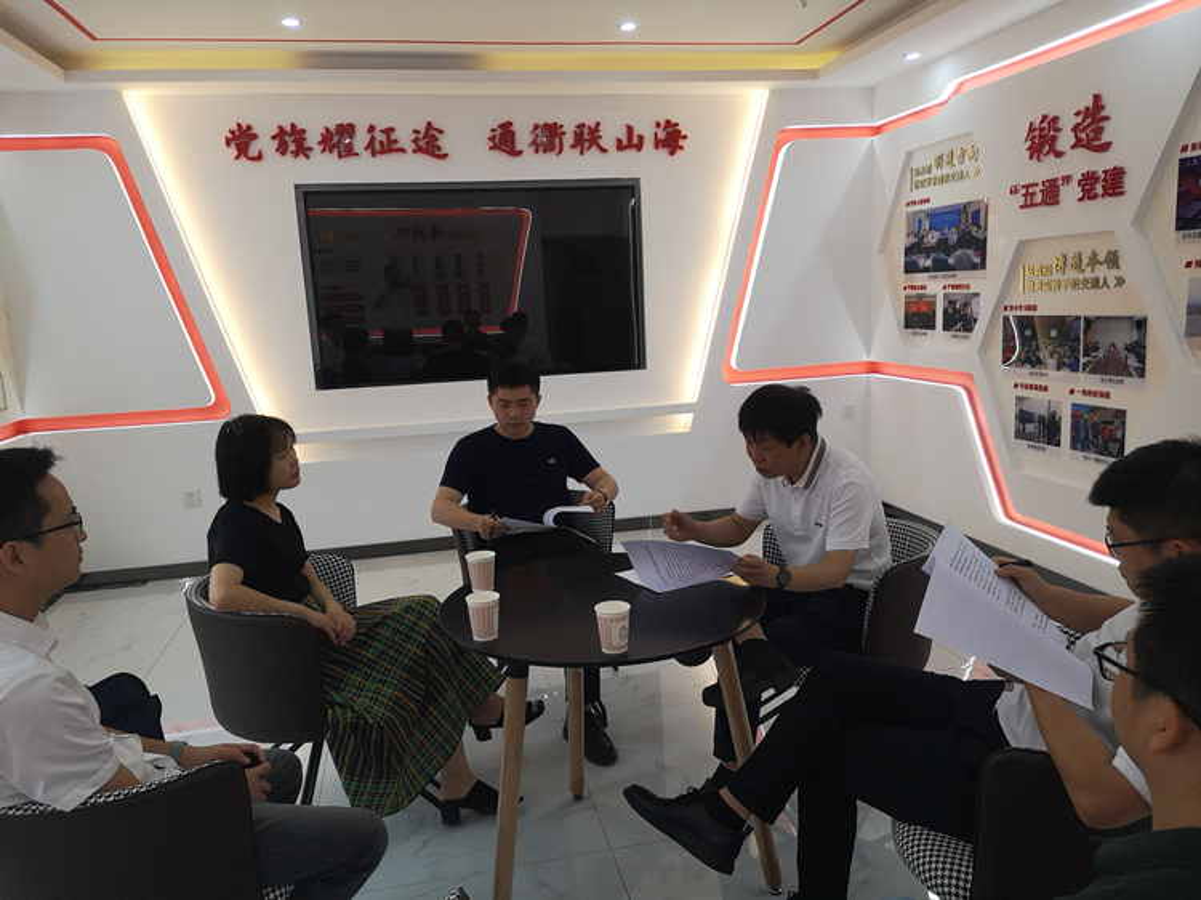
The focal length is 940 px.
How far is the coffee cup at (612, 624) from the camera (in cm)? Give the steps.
Endpoints: (612, 600), (612, 654)
Actual size ≈ 11.5 cm
Size in the image = 654 - 600 = 54 px
Depth = focal length * actual size / size in the image = 940 * 11.5 / 54 = 200.2 cm
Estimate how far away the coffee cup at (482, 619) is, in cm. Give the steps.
Endpoints: (482, 590), (482, 641)
Actual size ≈ 11.4 cm
Size in the image = 641 - 590 = 51 px
Depth = focal length * actual size / size in the image = 940 * 11.4 / 51 = 210.1 cm
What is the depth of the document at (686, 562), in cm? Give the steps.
Endpoints: (623, 546), (738, 557)
Actual size ≈ 30.2 cm
Size in the image = sqrt((738 - 623)^2 + (557 - 546)^2) = 116 px
Depth = focal length * actual size / size in the image = 940 * 30.2 / 116 = 244.7 cm
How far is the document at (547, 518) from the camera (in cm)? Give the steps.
Endpoints: (507, 527), (593, 509)
Actual size ≈ 27.6 cm
Size in the image = sqrt((593 - 507)^2 + (527 - 509)^2) = 88 px
Depth = focal length * actual size / size in the image = 940 * 27.6 / 88 = 294.8 cm
